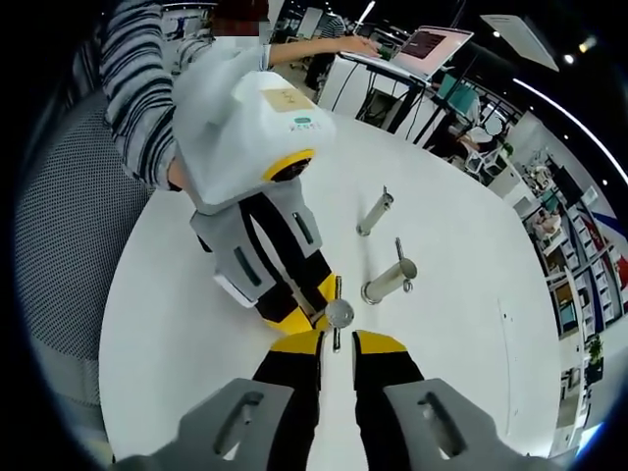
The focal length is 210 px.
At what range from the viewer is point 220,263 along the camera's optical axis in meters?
0.106

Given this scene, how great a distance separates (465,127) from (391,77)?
1999 mm

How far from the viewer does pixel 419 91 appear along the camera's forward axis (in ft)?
1.750

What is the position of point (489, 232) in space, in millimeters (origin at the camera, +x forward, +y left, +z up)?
(404, -408, 19)

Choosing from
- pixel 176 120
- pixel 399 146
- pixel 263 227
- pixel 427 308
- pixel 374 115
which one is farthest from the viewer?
pixel 374 115

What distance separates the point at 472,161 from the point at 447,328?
2.464m

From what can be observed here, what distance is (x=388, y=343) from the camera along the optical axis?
0.086 metres

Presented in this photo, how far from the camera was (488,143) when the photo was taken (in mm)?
1609

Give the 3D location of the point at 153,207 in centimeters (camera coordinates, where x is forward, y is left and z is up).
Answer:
(17.4, 19.9, 3.7)

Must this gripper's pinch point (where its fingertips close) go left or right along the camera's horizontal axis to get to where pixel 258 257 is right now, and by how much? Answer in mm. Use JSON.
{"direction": "left", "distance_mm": 46}

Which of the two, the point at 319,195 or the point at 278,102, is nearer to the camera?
the point at 278,102

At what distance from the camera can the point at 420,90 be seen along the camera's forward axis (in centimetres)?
52.4

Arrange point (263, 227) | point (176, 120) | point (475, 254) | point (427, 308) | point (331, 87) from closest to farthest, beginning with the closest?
point (176, 120) → point (263, 227) → point (427, 308) → point (475, 254) → point (331, 87)

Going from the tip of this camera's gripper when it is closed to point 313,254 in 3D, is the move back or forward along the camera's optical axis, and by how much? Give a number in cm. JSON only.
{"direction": "forward", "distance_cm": 3.0}

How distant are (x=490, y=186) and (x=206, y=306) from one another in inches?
143.99

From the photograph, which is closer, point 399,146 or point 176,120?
point 176,120

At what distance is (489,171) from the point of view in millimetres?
2415

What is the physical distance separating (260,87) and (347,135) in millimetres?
363

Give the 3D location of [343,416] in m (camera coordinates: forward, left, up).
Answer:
(0.133, -0.015, -0.156)

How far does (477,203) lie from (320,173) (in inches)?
18.19

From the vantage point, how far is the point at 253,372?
0.136 m

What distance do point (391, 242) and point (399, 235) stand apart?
0.076 feet

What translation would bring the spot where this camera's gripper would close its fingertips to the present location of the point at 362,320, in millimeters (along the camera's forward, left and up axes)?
(66, -31, -18)

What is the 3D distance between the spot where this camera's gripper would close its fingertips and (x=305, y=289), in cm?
4.7

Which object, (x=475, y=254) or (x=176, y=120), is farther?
(x=475, y=254)

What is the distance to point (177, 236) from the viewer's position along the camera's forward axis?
0.561ft

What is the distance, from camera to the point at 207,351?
13.1cm
